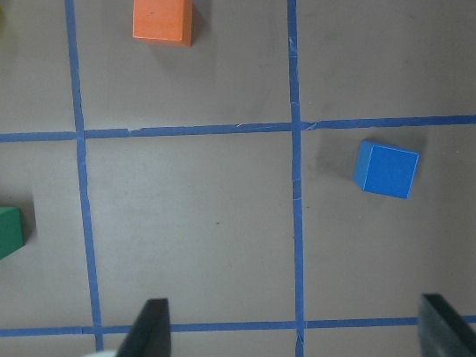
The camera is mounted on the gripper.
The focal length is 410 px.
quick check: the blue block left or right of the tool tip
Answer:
Right.
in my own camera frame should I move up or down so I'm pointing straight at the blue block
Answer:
Up.
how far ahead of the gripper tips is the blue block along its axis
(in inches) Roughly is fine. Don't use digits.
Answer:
Ten inches.
